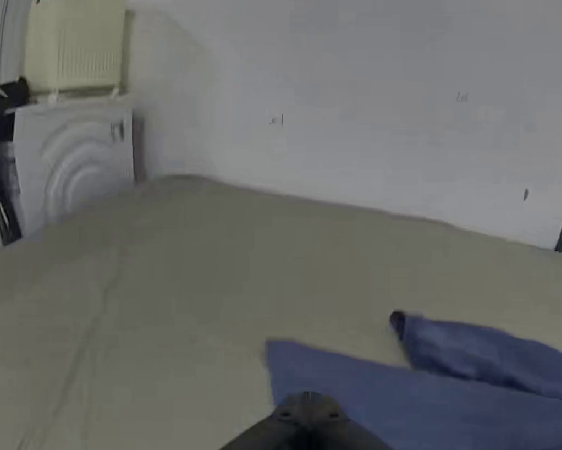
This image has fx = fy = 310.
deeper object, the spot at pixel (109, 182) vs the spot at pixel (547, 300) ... the spot at pixel (109, 182)
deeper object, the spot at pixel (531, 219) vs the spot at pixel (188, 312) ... the spot at pixel (531, 219)
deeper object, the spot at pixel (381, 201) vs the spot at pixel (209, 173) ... the spot at pixel (209, 173)
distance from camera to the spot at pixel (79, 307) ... 0.433 meters
